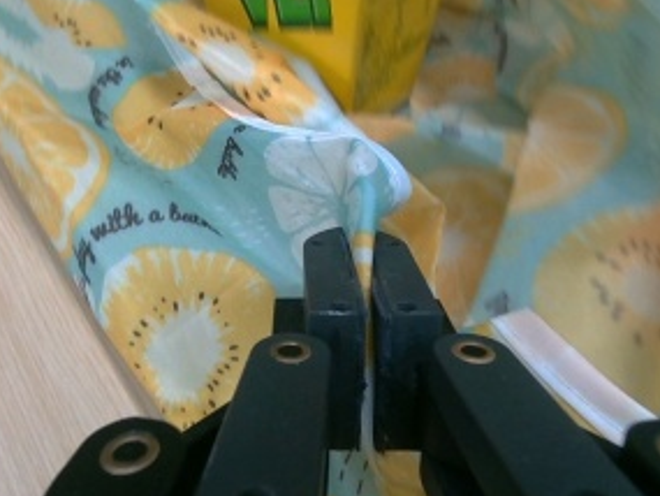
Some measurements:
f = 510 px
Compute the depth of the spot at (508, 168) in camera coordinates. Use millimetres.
Approximately 173 millimetres.
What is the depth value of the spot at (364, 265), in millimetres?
The depth is 95 millimetres.
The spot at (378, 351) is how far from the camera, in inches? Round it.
That's 3 inches.
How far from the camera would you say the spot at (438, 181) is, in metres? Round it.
The depth is 0.17 metres.
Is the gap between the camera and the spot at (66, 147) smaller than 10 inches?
yes
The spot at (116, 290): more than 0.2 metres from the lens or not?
no
